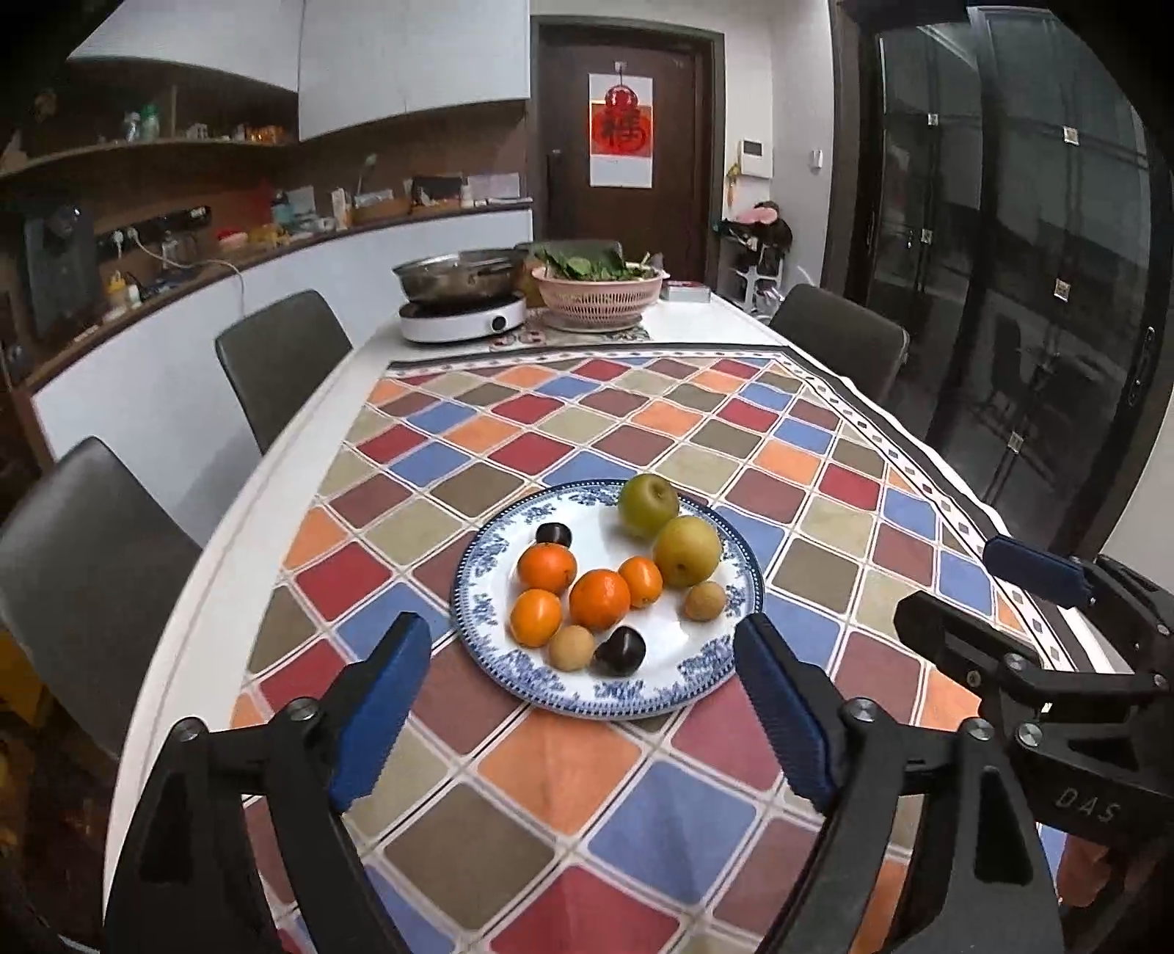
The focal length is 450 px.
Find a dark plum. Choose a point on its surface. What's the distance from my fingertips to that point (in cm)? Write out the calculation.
Where the fingertips would meet: at (581, 616), depth ≈ 13.1 cm
Dark plum: at (621, 654), depth ≈ 24.8 cm
Ahead = object depth − fingertip depth = 24.8 − 13.1 = 11.7 cm
Right of the fingertips ≈ 2.3 cm
Down from the fingertips ≈ 5.5 cm
Distance = √(ahead² + right² + down²) = √(11.7² + 2.3² + 5.5²) = 13.1 cm
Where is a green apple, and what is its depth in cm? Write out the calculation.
Location: (646, 501)
Edges: (623, 526), (668, 481)
Size in pixels = √((668 − 623)² + (526 − 481)²) = 64 px
Real size ≈ 4.8 cm
Depth = focal length × real size / size in pixels = 450 × 4.8 / 64 = 33.8 cm
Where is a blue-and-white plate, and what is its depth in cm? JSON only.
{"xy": [687, 664], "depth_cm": 25.5}
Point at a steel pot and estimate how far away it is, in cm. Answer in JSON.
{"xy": [486, 273], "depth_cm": 66.4}
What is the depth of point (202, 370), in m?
0.795
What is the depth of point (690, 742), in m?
0.224
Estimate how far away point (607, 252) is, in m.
0.852
